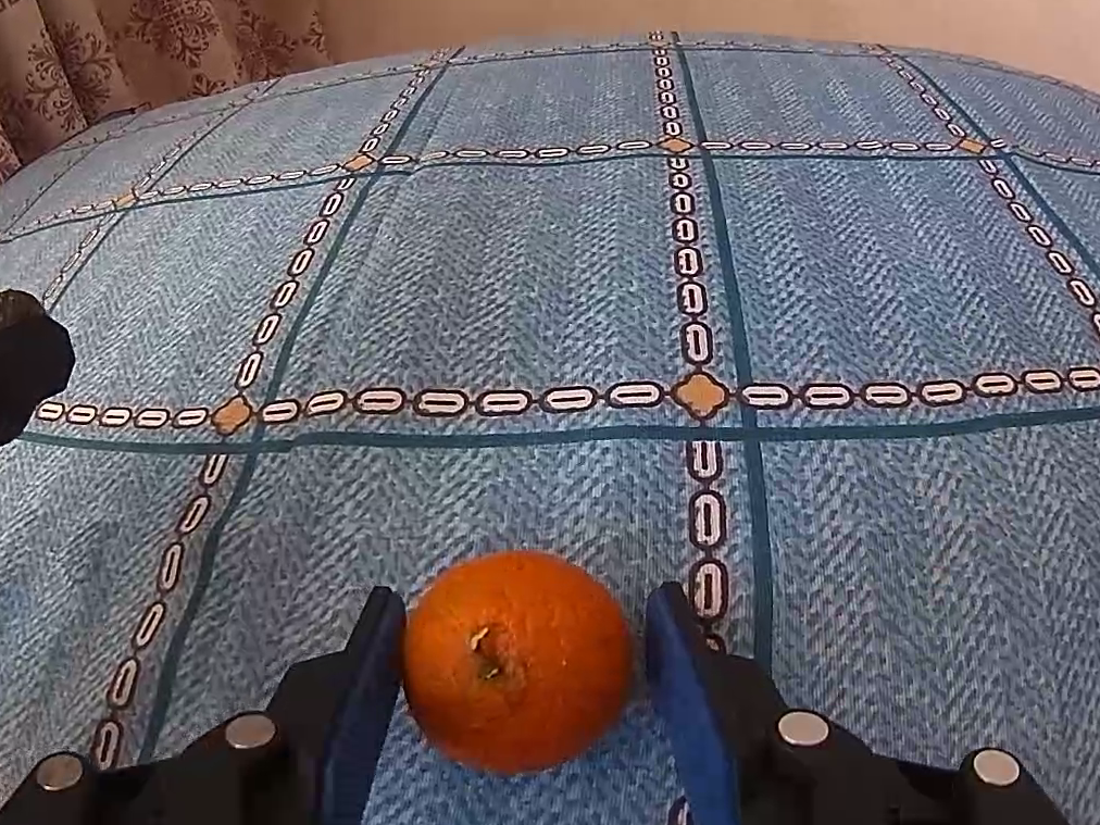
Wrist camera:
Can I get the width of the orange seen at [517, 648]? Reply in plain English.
It measures about 37 mm.
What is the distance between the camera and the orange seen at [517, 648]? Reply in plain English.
96 mm, roughly.
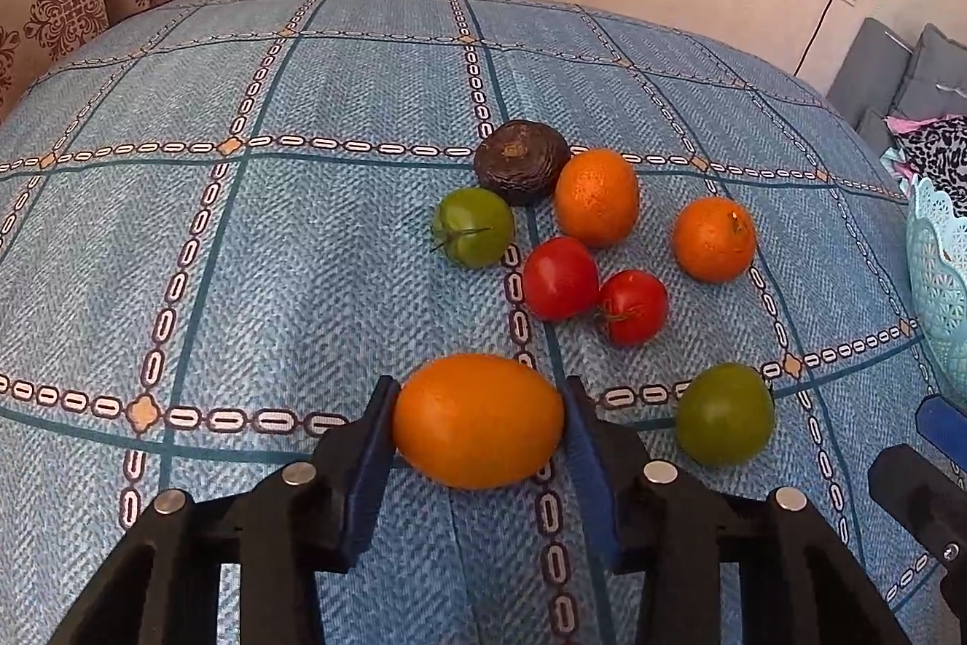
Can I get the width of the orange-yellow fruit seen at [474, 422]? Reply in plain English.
It measures about 42 mm.
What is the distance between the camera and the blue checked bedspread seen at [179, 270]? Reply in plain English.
142 mm, roughly.
